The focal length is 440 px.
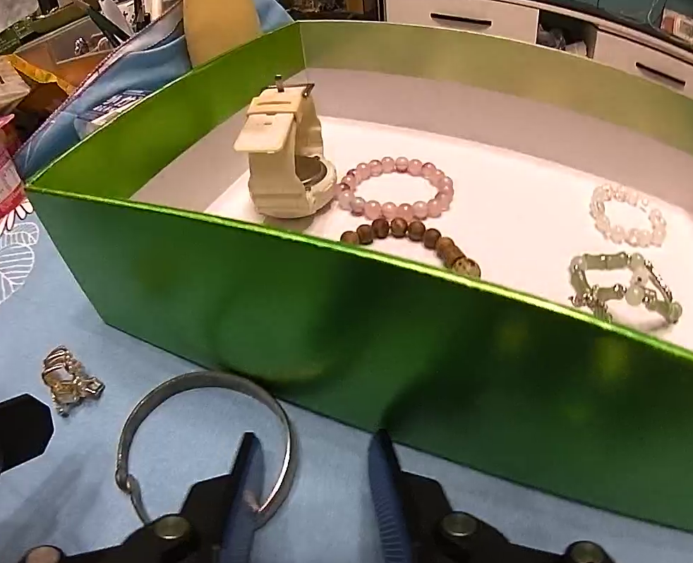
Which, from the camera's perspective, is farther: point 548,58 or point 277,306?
point 548,58

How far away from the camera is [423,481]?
0.094 metres

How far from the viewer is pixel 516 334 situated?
74mm

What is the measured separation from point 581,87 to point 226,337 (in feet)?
0.736

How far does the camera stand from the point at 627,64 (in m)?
1.297

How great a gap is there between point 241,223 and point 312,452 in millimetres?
77

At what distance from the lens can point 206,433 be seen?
0.131 metres

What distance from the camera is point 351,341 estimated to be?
9.8cm

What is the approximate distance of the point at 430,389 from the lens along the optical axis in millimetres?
98

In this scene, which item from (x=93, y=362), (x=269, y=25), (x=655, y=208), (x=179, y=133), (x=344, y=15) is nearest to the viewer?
(x=93, y=362)

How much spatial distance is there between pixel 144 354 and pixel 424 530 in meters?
0.126

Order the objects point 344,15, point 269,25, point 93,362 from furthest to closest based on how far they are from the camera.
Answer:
point 344,15, point 269,25, point 93,362

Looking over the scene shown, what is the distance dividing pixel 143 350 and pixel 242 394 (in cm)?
4.9

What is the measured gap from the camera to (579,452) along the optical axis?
0.295 ft

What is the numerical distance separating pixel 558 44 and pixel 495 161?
5.521ft

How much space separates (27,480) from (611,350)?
0.181 meters

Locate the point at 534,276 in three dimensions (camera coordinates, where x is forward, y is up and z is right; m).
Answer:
(0.174, 0.004, 0.080)

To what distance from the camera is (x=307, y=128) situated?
0.214 meters

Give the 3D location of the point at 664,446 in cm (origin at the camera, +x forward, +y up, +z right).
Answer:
(7.4, -3.4, 7.4)

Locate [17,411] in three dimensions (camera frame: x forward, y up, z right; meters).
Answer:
(0.088, -0.032, -0.088)

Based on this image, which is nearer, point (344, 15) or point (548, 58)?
point (548, 58)

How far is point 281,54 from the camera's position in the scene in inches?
9.33
